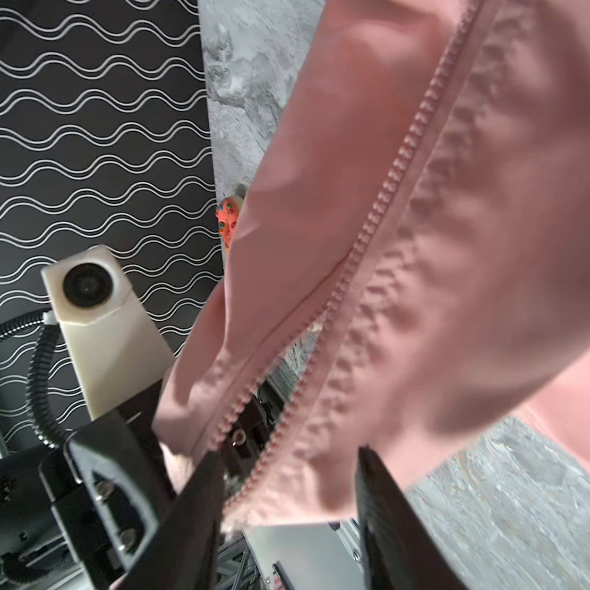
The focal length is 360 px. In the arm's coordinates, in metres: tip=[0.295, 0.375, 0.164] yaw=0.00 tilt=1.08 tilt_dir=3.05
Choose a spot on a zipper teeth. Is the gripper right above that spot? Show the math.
Zipper teeth: at (457, 40)
Going straight down, the gripper lands at: (371, 427)
Offset right in the image ≈ -0.011 m, ignoring height (the point only appears right of the landing spot because of the viewpoint)
Offset up in the image ≈ 0.099 m
Image right, in the arm's axes = (cos(yaw), sin(yaw)) = (cos(0.00), sin(0.00)) = (1.000, 0.000)
Image up, in the arm's axes = (-sin(yaw), cos(yaw)) = (0.000, 1.000)
Move = offset right × image right + offset up × image up = -0.011 × (1.000, 0.000) + 0.099 × (0.000, 1.000) = (-0.011, 0.099) m
New position = tip + move = (0.295, 0.375) + (-0.011, 0.099) = (0.284, 0.474) m
Distance to move = √((-0.011)² + 0.099²) = 0.100 m
Lined up (within 0.02 m)? 0.100 ≥ 0.02, so no
